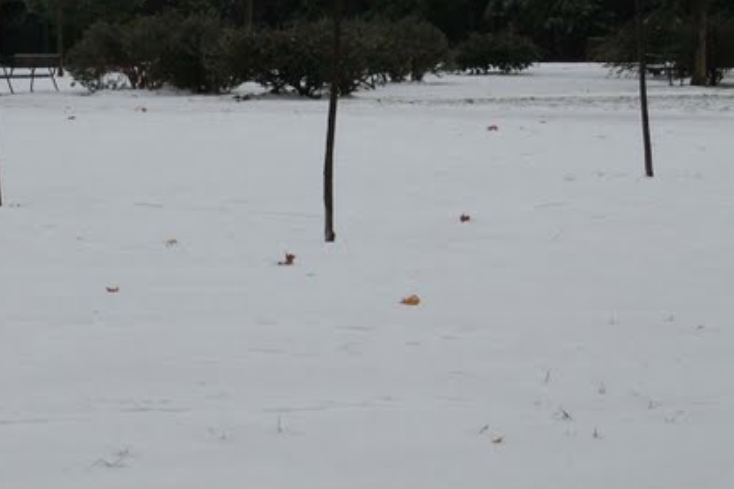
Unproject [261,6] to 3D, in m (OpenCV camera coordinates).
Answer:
(-3.71, -8.39, 56.94)

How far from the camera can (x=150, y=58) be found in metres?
34.2

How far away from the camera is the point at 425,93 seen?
111 ft

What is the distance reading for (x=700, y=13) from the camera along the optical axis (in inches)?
1416

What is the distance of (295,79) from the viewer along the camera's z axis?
31975 mm

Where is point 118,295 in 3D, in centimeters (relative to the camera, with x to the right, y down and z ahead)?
(-125, 26, 822)

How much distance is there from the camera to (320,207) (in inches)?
479

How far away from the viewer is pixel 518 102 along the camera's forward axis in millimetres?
29605

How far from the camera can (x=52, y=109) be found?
28.2 meters

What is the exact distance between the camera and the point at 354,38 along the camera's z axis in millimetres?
32376

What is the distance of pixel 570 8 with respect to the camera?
169 feet
